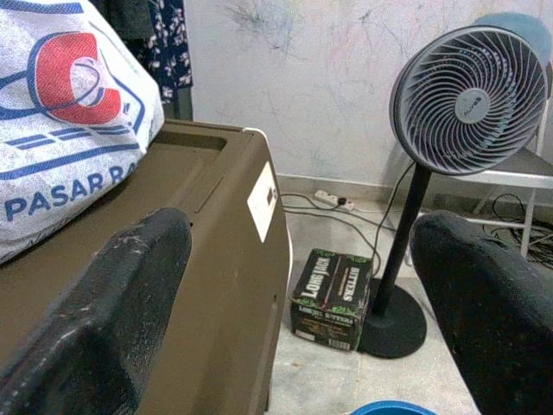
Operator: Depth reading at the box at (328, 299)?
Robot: roughly 35.9 inches
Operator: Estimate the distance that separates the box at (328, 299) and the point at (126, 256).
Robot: roughly 35.0 inches
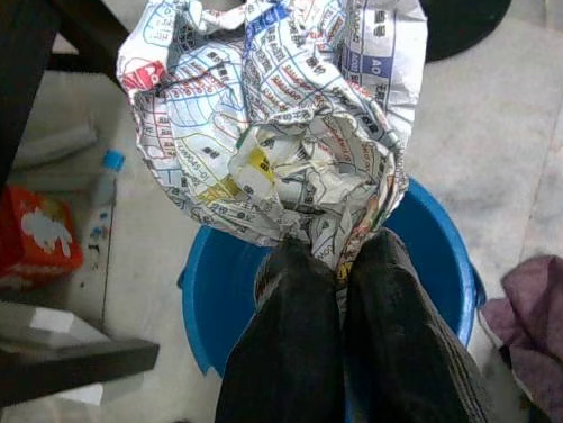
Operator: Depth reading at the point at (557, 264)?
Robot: roughly 22.7 inches
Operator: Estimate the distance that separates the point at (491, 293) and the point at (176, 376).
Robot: roughly 18.2 inches
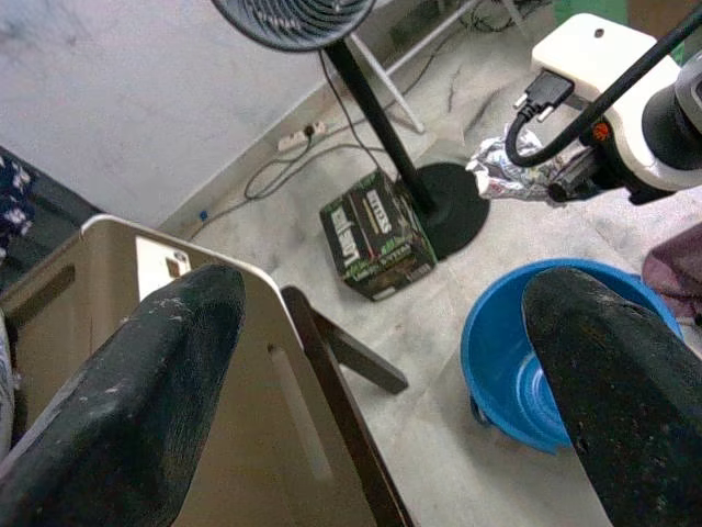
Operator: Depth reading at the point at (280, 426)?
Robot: roughly 13.2 inches
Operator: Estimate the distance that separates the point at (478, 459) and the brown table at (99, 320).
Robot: roughly 27.7 inches
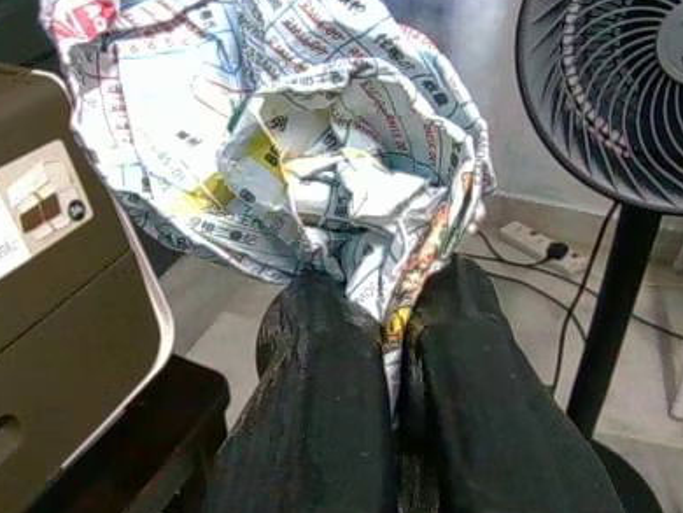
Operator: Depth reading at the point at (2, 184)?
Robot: roughly 14.1 inches
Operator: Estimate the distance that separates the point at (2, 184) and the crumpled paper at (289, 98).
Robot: roughly 12.4 inches
